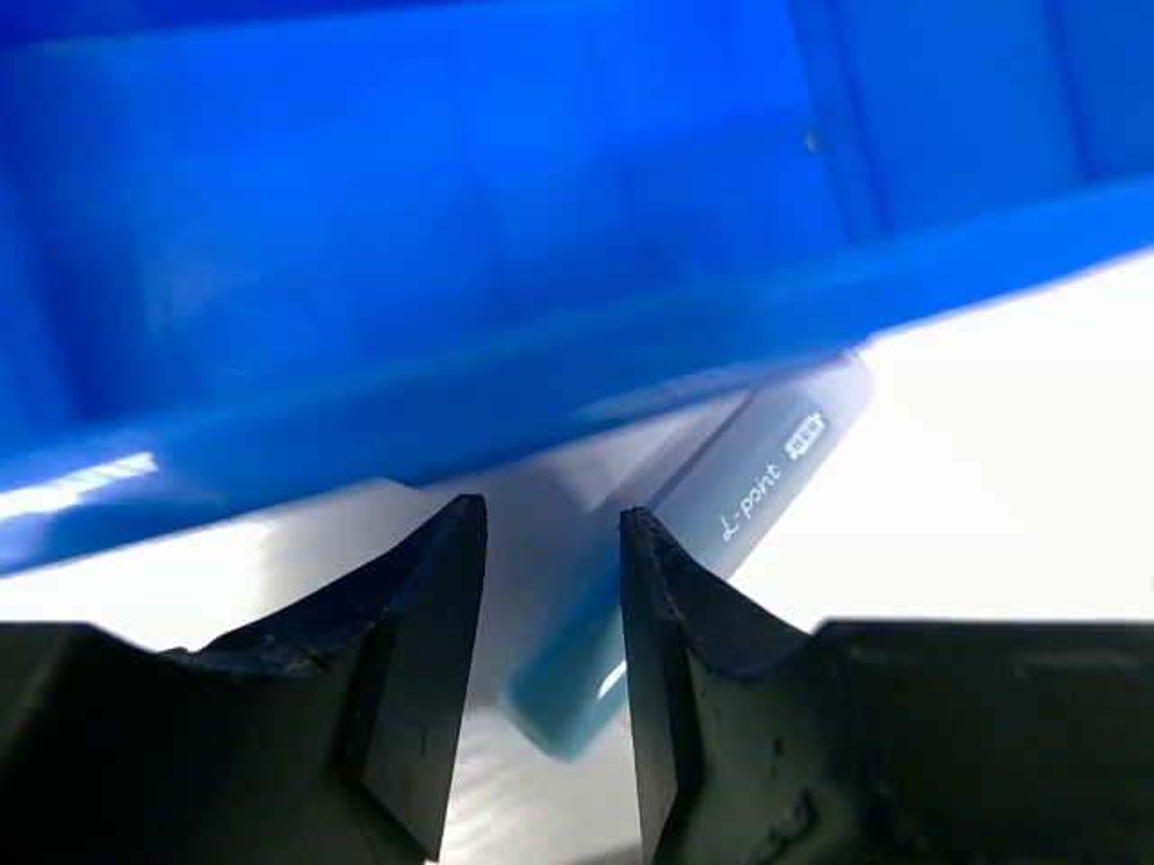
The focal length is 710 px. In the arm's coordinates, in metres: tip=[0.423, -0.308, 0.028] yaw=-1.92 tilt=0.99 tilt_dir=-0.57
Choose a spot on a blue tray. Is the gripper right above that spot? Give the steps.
Blue tray: at (327, 244)
Going straight down, the gripper lands at: (533, 515)
Offset right in the image ≈ -0.046 m
Offset up in the image ≈ 0.057 m
Image right, in the arm's axes = (cos(yaw), sin(yaw)) = (cos(-1.92), sin(-1.92)) = (-0.342, -0.940)
Image up, in the arm's axes = (-sin(yaw), cos(yaw)) = (0.940, -0.342)
Move = offset right * image right + offset up * image up = -0.046 * (-0.342, -0.940) + 0.057 * (0.940, -0.342) = (0.069, 0.024) m
Target = tip + move = (0.423, -0.308) + (0.069, 0.024) = (0.492, -0.284) m
Length of the move = sqrt(0.069^2 + 0.024^2) = 0.073 m
Lined up (within 0.02 m)? 0.073 >= 0.02, so no
